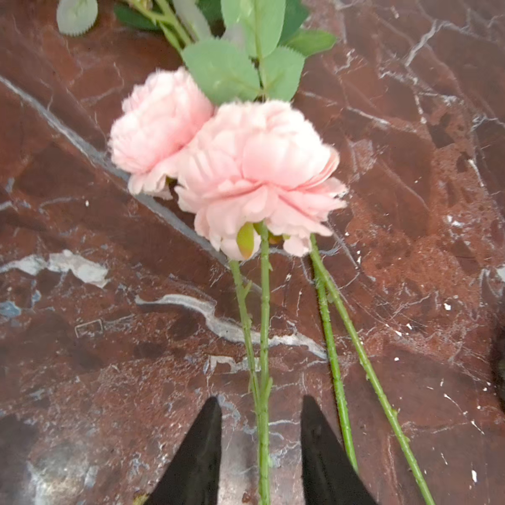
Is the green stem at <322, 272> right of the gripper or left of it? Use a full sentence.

From the hand's current position, the green stem at <322, 272> is to the right.

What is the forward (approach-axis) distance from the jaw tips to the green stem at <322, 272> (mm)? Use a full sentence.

The along-axis distance from the fingertips to the green stem at <322, 272> works out to 106mm.

